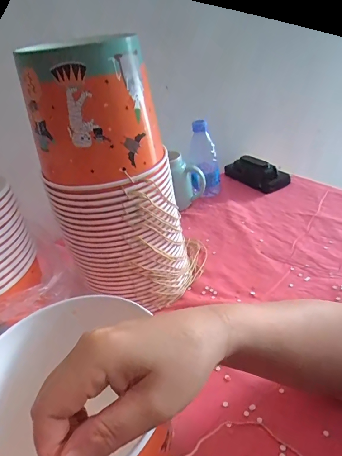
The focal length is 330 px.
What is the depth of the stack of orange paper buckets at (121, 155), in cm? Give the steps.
Endpoints: (68, 42), (155, 311)
True size ≈ 36.0 cm
Apparent size = √((155 − 68)² + (311 − 42)²) = 283 px
Depth = focal length × true size / apparent size = 330 × 36.0 / 283 = 42.0 cm
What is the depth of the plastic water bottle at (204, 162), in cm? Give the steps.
Endpoints: (197, 120), (209, 197)
True size ≈ 16.8 cm
Apparent size = √((209 − 197)² + (197 − 120)²) = 78 px
Depth = focal length × true size / apparent size = 330 × 16.8 / 78 = 71.1 cm
